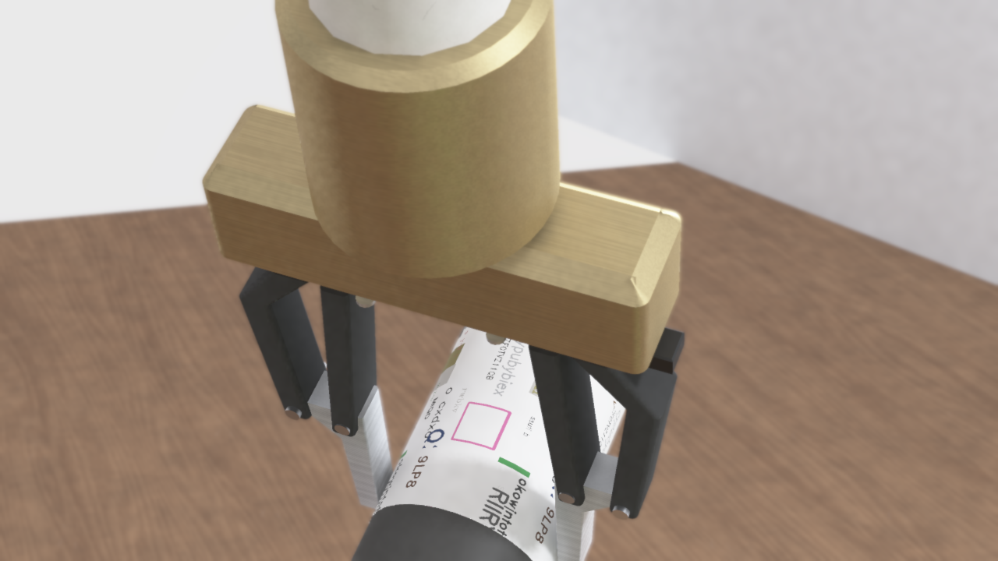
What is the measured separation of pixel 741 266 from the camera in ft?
13.209

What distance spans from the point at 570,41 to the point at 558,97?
161 mm

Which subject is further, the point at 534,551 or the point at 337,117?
the point at 534,551

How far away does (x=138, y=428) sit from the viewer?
321.6 cm

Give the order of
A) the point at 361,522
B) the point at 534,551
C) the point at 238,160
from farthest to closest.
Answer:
the point at 361,522, the point at 534,551, the point at 238,160

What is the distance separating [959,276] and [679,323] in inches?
26.13

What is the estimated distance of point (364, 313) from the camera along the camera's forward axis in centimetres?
50.6

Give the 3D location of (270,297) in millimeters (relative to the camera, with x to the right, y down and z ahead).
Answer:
(-58, 4, 500)

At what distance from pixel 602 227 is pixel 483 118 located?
5.7cm

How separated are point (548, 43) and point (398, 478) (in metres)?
0.193

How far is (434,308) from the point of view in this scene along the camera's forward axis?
463mm

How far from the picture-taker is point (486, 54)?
1.265ft

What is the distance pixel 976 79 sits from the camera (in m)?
3.902

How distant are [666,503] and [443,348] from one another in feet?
2.304

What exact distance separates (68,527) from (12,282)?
1.064m

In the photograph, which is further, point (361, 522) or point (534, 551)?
point (361, 522)

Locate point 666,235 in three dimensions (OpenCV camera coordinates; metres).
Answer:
(0.038, -0.010, 0.442)

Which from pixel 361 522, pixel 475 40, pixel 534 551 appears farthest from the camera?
pixel 361 522

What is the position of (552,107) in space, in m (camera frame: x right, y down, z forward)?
(0.011, -0.037, 0.418)

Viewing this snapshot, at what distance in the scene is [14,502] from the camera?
2.959 meters

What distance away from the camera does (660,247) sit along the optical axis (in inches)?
17.33

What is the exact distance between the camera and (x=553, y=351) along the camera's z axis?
458 mm
